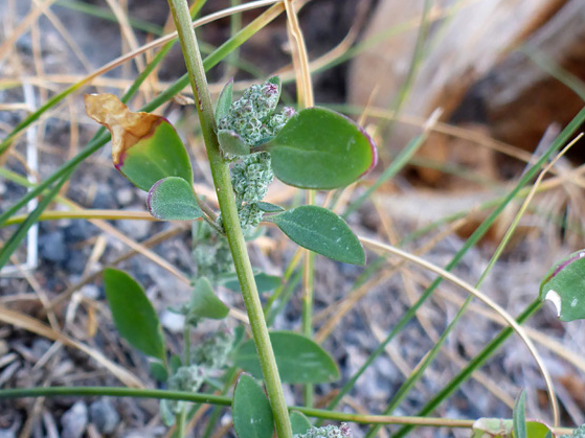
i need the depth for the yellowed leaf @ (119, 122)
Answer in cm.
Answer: The depth is 12.1cm.
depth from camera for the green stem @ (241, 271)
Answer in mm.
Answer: I'd say 123mm.
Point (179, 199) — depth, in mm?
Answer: Close to 120mm.
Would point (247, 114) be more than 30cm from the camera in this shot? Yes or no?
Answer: No.
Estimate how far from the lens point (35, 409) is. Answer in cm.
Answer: 20.5cm from the camera.
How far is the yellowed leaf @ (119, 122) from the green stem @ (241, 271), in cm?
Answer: About 2.6cm, straight-line.
